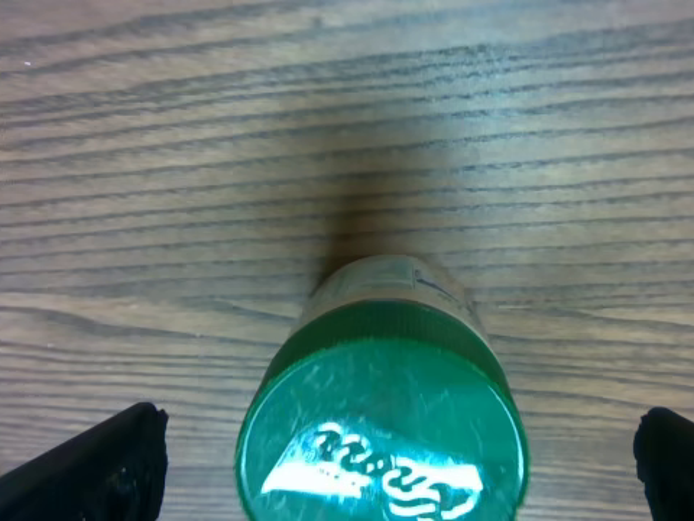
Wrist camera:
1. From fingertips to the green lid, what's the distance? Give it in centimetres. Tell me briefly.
0.8 centimeters in a straight line.
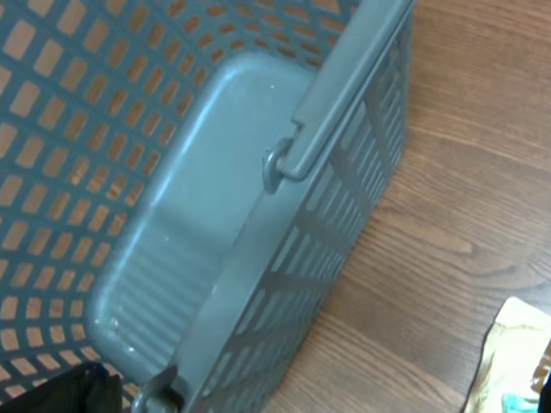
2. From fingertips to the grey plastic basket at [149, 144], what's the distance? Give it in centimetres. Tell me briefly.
40.6 centimeters in a straight line.
